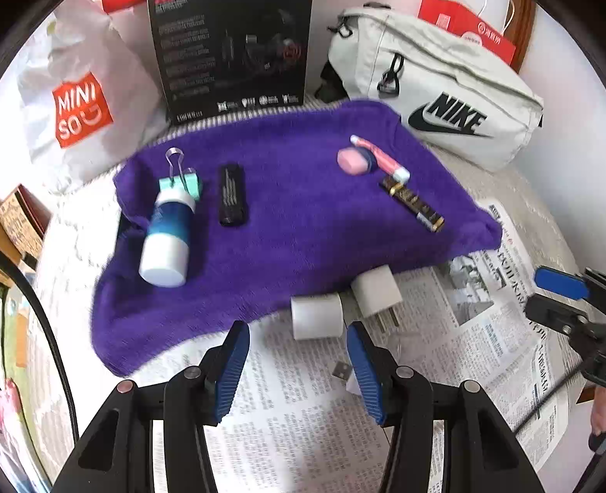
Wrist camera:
Check which of the spot at pixel (389, 378) and the spot at pixel (137, 322) is farther from the camera.
the spot at pixel (137, 322)
Check which of the spot at pixel (376, 361) and the spot at pixel (287, 155) is farther from the camera.
the spot at pixel (287, 155)
Check which of the spot at pixel (427, 284) and the spot at pixel (300, 298) is farther from the camera.
the spot at pixel (427, 284)
Depth of the spot at pixel (432, 349) from the viewer?
about 0.154 meters
how far between the spot at pixel (287, 155) and the spot at pixel (432, 349)
about 0.239 meters
Measure how far the spot at pixel (137, 322) and the spot at pixel (300, 298) are from each other.
about 0.109 meters
